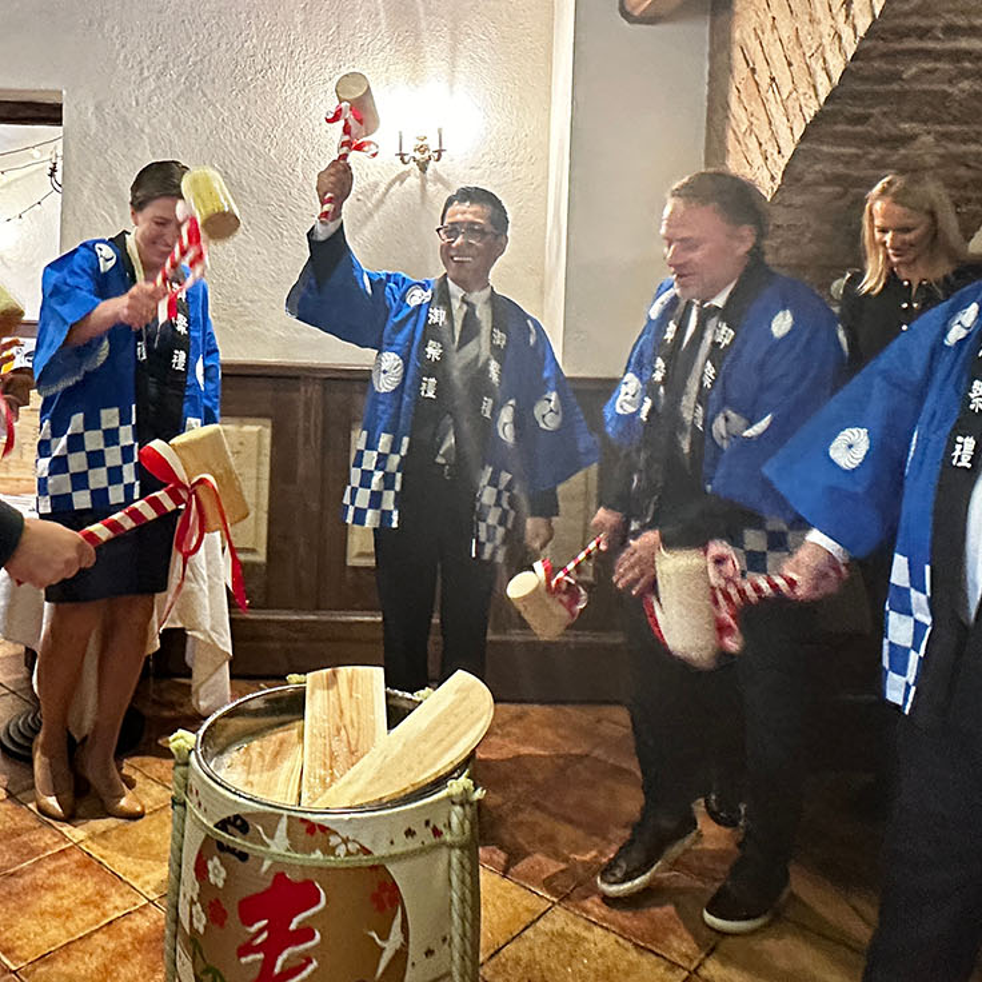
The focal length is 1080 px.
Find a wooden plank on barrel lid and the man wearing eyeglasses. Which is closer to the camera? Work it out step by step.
Wooden plank on barrel lid: at (418, 745), depth ≈ 187.7 cm
Man wearing eyeglasses: at (443, 423), depth ≈ 282.9 cm
Depths: 187.7 < 282.9
Closer: wooden plank on barrel lid
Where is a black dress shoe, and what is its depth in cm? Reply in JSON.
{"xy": [646, 855], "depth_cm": 252.8}
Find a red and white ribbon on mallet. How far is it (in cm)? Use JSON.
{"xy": [187, 498], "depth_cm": 228.6}
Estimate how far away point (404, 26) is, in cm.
297.9
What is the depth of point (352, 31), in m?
3.028
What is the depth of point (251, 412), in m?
3.330
